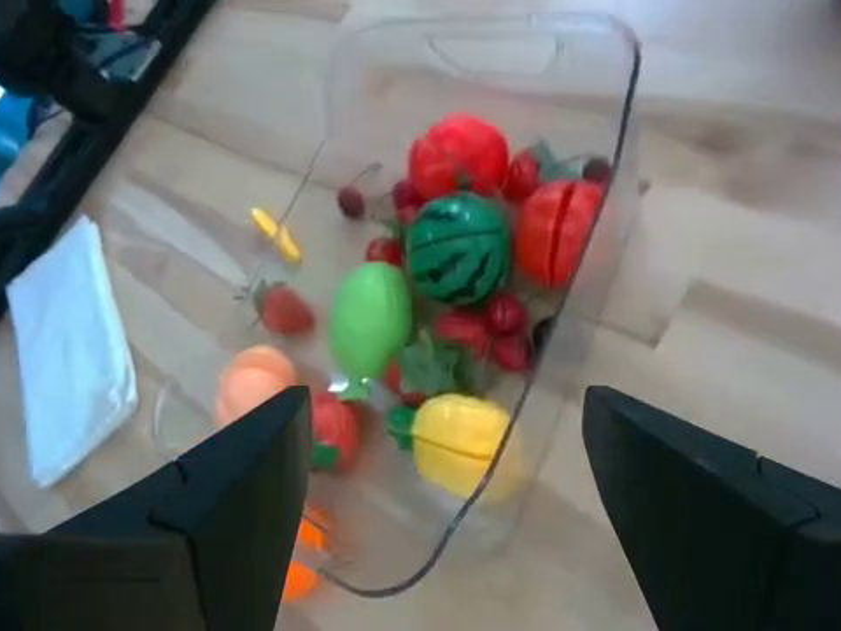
### Please provide the x, y, z coordinates, in metres, of the striped green melon in a frame centered at the closed fingertips of the gripper and aligned with the camera (x forward, y right, z up).
0.186, 0.013, 0.058

